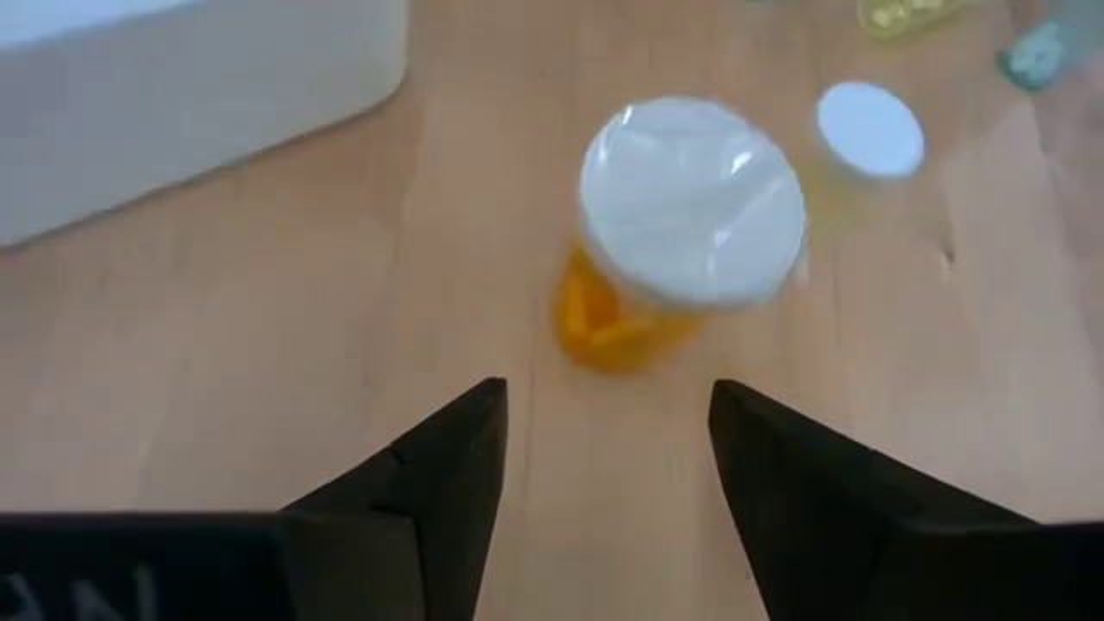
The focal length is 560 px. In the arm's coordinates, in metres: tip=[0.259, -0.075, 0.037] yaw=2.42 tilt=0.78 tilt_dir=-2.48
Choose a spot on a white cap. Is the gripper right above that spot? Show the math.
White cap: pixel (692, 200)
Where the gripper would land: (564, 454)
Offset right in the picture ≈ 0.012 m
Offset up in the picture ≈ 0.036 m
Picture right, in the arm's axes = (cos(yaw), sin(yaw)) = (cos(2.42), sin(2.42)) = (-0.751, 0.661)
Picture up, in the arm's axes = (-sin(yaw), cos(yaw)) = (-0.661, -0.751)
Move = offset right * picture right + offset up * picture up = 0.012 * (-0.751, 0.661) + 0.036 * (-0.661, -0.751) = (-0.033, -0.019) m
Target = tip + move = (0.259, -0.075) + (-0.033, -0.019) = (0.226, -0.094) m
Distance to move = sqrt((-0.033)^2 + (-0.019)^2) = 0.038 m
Lined up (within 0.02 m)? 0.038 >= 0.02, so no
